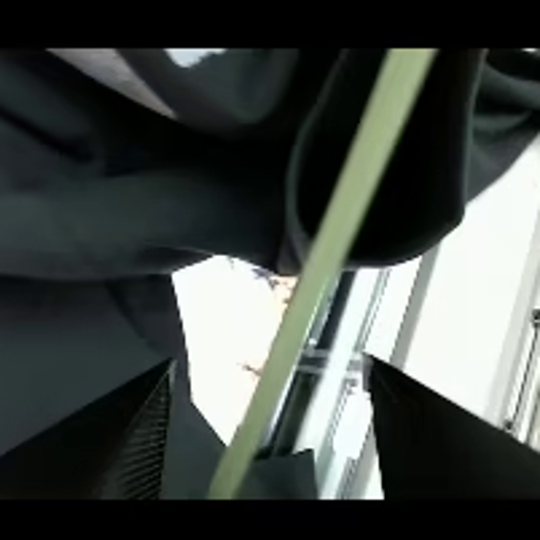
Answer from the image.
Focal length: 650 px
1. Could you estimate how far point x=331, y=339 is from the camera?
346 mm
2. Looking at this photo, what's the depth of point x=36, y=404?
280 mm
3. I'd like the distance from the camera to point x=84, y=98.
265 mm
4. For this image, determine the depth of point x=68, y=186.
259 mm
